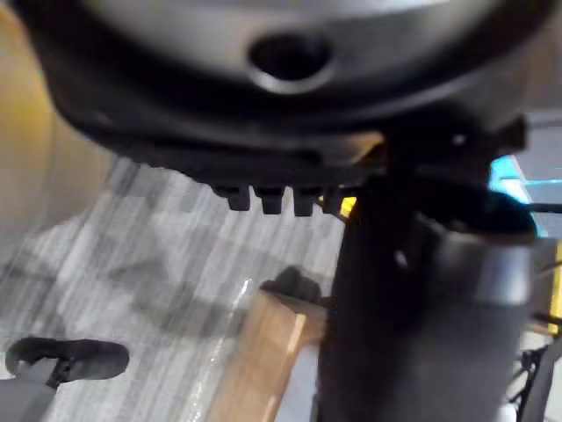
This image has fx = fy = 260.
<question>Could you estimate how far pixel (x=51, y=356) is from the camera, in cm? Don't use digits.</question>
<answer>forty-four centimetres</answer>
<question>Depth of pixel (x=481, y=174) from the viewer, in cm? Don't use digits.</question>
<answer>five centimetres</answer>
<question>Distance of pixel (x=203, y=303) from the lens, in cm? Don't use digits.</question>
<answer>sixty-five centimetres</answer>
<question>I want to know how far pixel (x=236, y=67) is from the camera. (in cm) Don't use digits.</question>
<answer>five centimetres</answer>
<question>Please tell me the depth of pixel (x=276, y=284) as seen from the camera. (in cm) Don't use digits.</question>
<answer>seventy-five centimetres</answer>
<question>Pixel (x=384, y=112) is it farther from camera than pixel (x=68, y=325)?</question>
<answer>no</answer>
